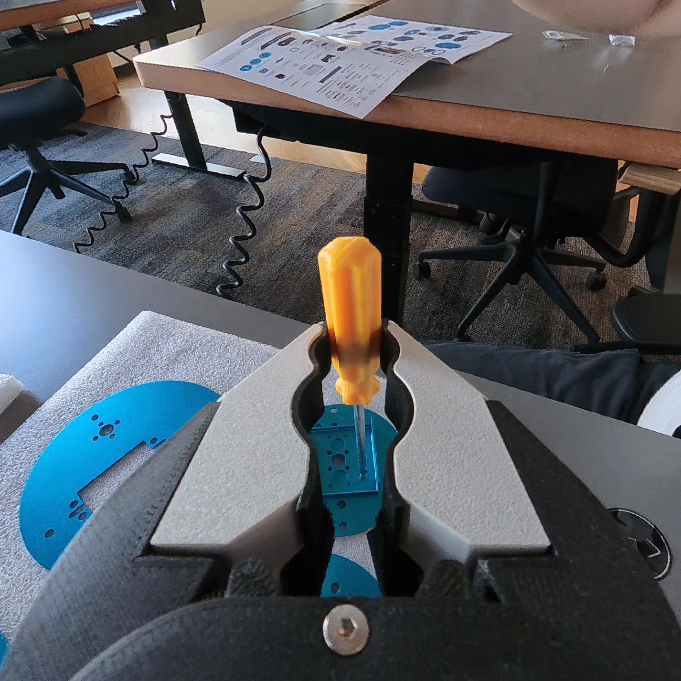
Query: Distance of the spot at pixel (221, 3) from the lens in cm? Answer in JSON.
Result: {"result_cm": 402.5}
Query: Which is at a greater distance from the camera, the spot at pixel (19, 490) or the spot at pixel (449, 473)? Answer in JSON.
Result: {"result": "spot at pixel (19, 490)"}
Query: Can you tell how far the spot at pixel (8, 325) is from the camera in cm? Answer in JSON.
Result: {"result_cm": 32.5}
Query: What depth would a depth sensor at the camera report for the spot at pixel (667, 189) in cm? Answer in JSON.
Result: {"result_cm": 45.1}
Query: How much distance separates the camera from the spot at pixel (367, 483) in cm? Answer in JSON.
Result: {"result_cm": 21.0}
